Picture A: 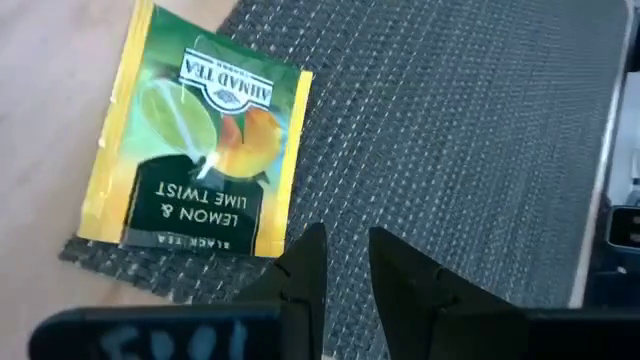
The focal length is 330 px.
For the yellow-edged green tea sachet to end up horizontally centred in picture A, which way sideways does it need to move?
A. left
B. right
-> B
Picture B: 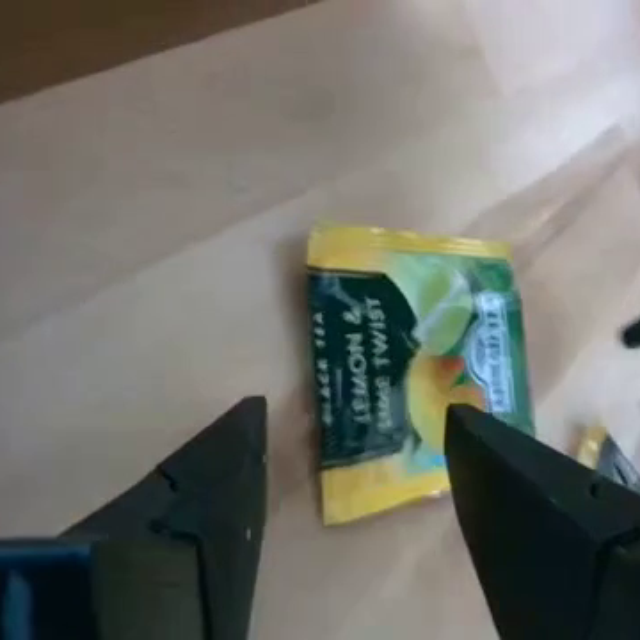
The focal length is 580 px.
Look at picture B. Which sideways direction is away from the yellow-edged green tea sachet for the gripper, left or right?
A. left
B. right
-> A
